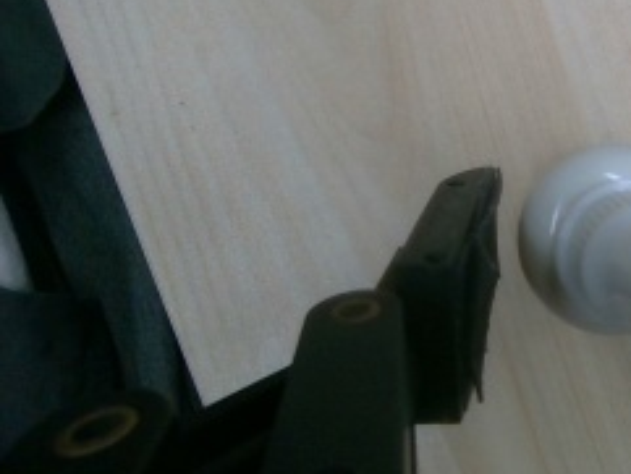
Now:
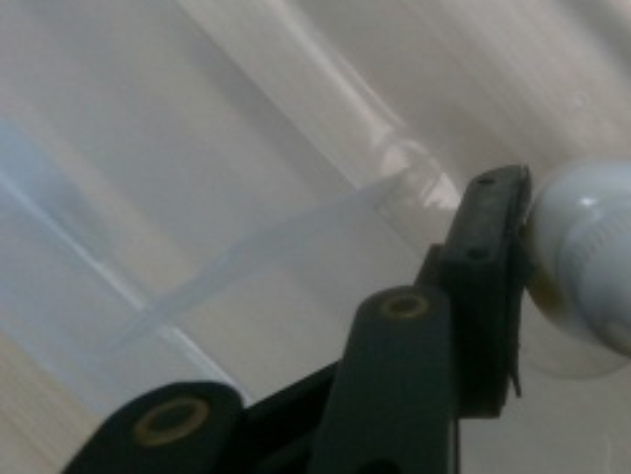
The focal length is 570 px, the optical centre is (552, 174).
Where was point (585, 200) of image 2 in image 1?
moved
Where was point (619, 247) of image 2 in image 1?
moved
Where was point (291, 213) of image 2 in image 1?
out of view
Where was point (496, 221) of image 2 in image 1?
on the gripper
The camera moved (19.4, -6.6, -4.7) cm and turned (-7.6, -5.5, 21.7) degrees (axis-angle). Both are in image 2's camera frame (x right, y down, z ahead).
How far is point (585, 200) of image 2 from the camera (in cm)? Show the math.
Same point in image 1: it moved, so can't triangulate
Depth by eye ≈ 8.8 cm
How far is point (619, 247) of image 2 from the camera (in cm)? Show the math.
Same point in image 1: it moved, so can't triangulate
Depth by eye ≈ 7.7 cm
